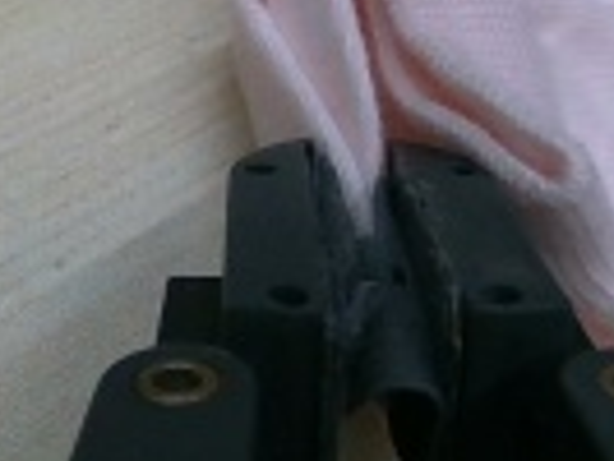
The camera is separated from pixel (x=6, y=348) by 0.105 m.
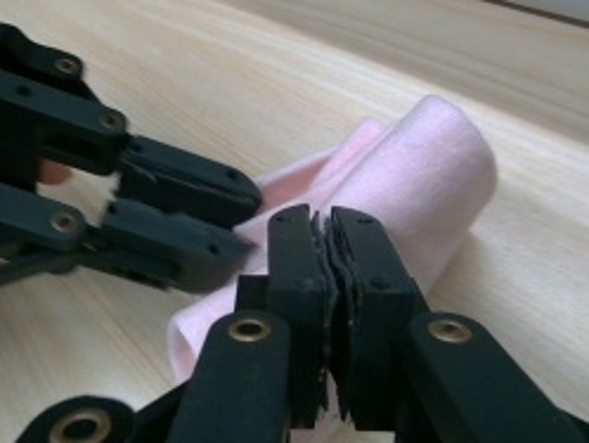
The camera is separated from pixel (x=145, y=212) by 0.127 m.
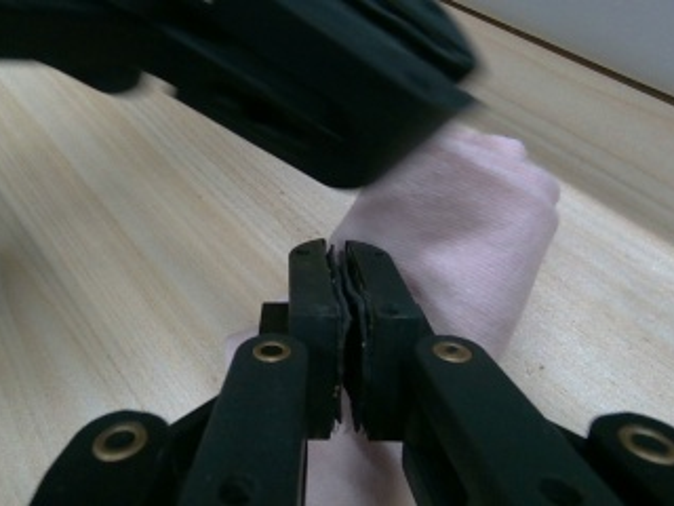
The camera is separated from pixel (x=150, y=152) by 0.167 m.
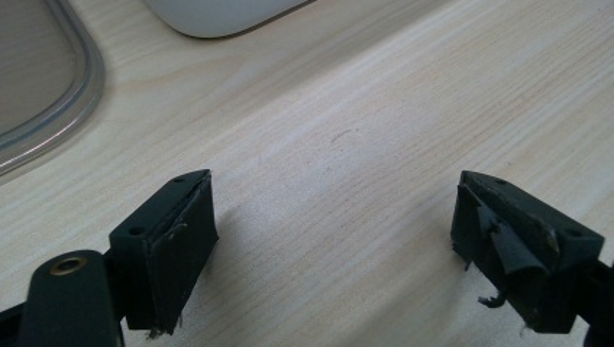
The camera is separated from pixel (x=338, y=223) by 0.104 m.
